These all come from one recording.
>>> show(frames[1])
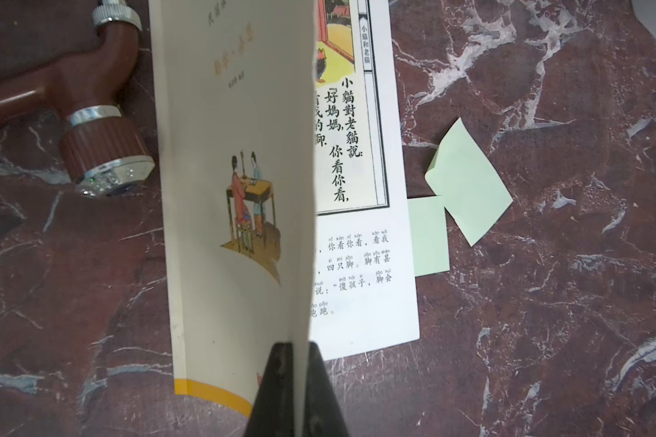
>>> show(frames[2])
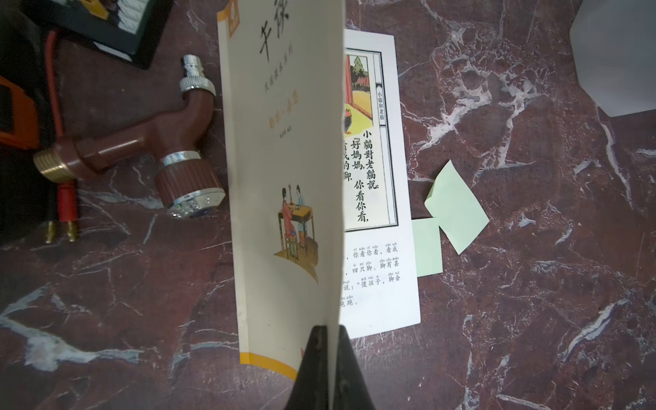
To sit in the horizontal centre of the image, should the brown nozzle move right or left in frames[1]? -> right
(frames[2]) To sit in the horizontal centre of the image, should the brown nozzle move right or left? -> right
